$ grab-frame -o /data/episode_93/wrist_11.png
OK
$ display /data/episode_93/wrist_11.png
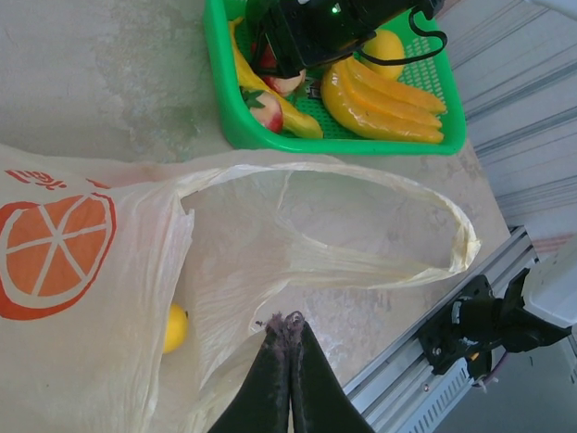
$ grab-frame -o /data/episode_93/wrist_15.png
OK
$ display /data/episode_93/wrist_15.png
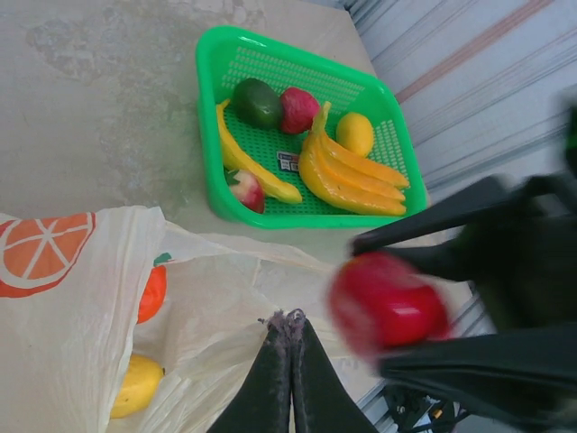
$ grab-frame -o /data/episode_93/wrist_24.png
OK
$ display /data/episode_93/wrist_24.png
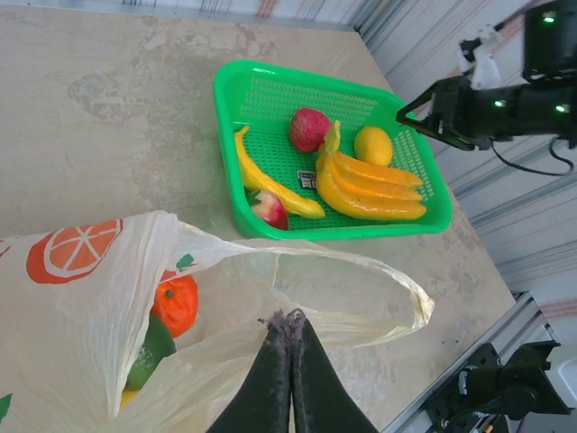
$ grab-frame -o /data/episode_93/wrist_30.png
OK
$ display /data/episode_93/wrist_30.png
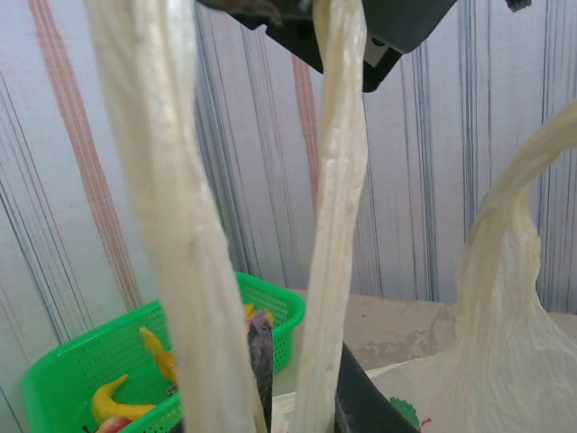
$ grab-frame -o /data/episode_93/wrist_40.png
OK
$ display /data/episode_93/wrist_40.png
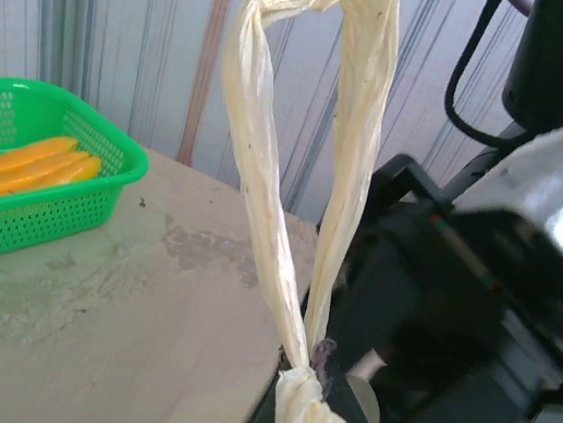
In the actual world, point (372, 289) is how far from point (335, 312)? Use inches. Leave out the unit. 0.5
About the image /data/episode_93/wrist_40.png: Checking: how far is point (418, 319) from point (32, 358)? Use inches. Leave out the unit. 15.0
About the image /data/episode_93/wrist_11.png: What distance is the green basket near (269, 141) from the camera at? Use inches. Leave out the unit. 13.0
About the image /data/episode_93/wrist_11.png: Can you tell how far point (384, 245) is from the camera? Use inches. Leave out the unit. 20.3
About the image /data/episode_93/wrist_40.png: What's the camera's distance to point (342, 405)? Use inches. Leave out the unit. 2.9
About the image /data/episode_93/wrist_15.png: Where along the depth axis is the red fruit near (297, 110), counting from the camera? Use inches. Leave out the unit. 20.5
